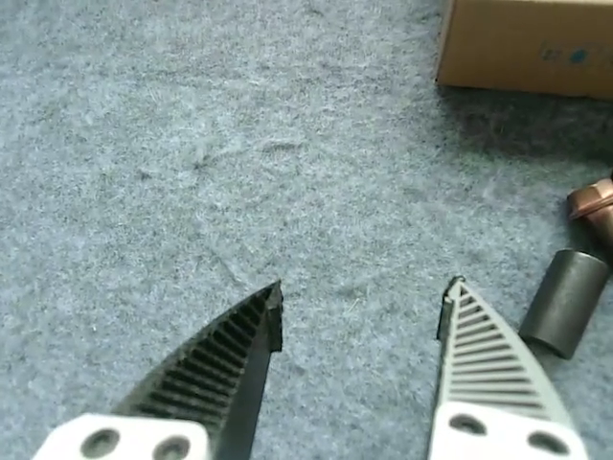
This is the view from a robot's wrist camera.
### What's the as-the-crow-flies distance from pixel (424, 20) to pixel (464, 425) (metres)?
about 0.179 metres

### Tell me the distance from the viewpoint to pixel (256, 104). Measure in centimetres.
about 19.9 centimetres

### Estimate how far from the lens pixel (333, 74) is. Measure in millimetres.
about 197 millimetres

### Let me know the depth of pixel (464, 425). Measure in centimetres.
about 7.7 centimetres

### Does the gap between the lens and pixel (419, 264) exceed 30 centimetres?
no

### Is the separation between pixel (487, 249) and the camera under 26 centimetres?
yes

